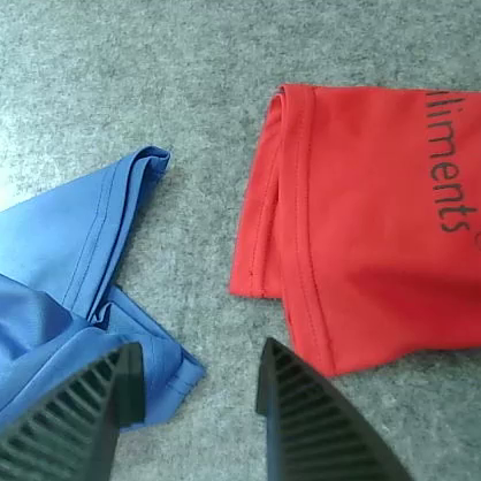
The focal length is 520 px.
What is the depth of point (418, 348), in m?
0.25
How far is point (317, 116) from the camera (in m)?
0.28
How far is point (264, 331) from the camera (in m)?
0.28
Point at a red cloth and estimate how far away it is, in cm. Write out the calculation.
Pixel: (390, 224)
Opposite edges: (386, 90), (386, 361)
Size in the image = 361 - 90 = 271 px
Real size ≈ 14.6 cm
Depth = focal length · real size / size in the image = 520 · 14.6 / 271 = 28.0 cm
